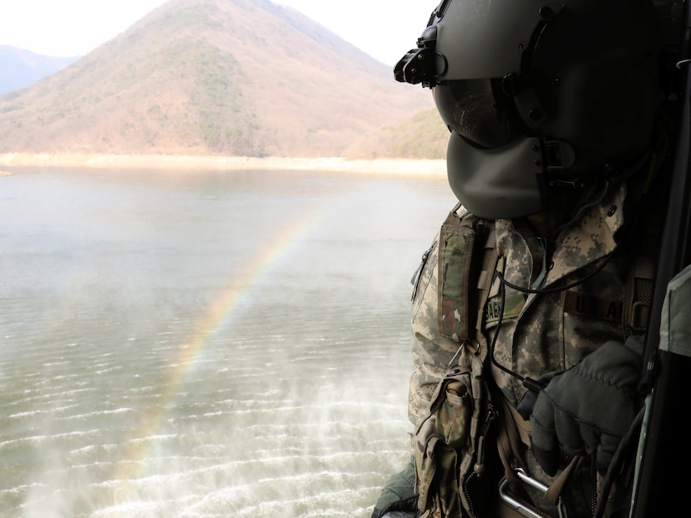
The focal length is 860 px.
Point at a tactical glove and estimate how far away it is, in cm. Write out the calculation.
Pixel: (588, 406)
Endpoints: (540, 464), (641, 339)
Apparent size = sqrt((641 - 540)**2 + (464 - 339)**2) = 161 px
Actual size ~ 16.9 cm
Depth = focal length * actual size / apparent size = 860 * 16.9 / 161 = 90.3 cm
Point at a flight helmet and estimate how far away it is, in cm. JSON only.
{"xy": [541, 78], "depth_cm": 105.2}
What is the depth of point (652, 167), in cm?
106.0
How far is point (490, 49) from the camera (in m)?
1.07
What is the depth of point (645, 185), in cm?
105.3
